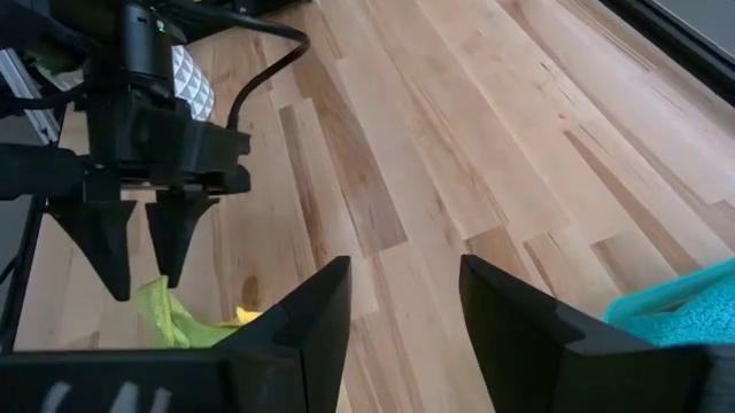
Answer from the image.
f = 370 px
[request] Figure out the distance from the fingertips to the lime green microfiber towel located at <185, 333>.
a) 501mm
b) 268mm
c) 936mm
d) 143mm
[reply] b)
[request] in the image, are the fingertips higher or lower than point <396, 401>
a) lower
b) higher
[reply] b)
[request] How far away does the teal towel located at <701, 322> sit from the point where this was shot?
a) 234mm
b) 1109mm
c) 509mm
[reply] a)
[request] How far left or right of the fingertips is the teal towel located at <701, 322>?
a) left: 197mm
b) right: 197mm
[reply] b)
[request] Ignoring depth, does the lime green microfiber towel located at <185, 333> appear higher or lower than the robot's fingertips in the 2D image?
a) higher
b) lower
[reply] b)
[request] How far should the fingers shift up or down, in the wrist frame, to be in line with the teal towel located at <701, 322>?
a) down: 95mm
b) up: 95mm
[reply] a)
